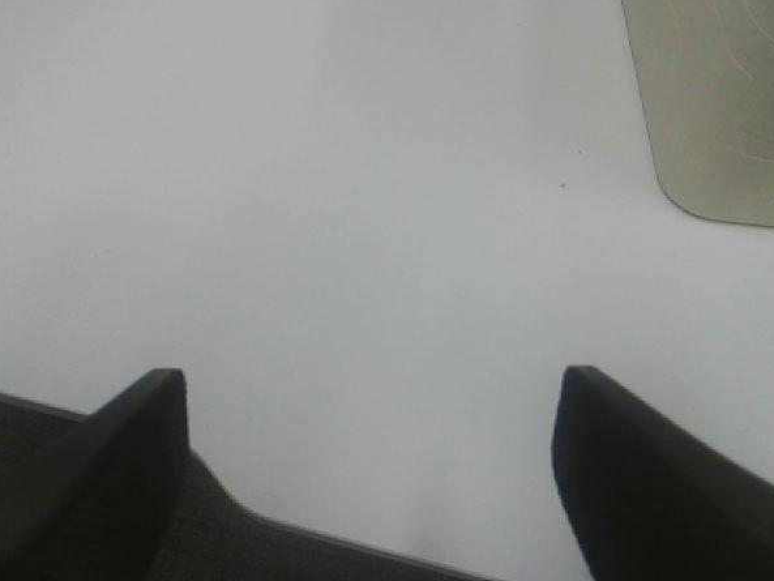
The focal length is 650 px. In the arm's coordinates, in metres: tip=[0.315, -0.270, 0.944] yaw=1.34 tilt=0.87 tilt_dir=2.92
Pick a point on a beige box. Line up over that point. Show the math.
Beige box: pixel (717, 86)
Where the gripper would land: (363, 530)
Gap right in the picture ≈ 0.191 m
Gap up in the picture ≈ 0.218 m
Picture right, in the arm's axes = (cos(yaw), sin(yaw)) = (cos(1.34), sin(1.34)) = (0.229, 0.973)
Picture up, in the arm's axes = (-sin(yaw), cos(yaw)) = (-0.973, 0.229)
Move = gap right * picture right + gap up * picture up = 0.191 * (0.229, 0.973) + 0.218 * (-0.973, 0.229) = (-0.168, 0.236) m
New position = tip + move = (0.315, -0.270) + (-0.168, 0.236) = (0.147, -0.034) m
Length of the move = sqrt((-0.168)^2 + 0.236^2) = 0.290 m
Lined up already (within 0.02 m)? 0.290 >= 0.02, so no
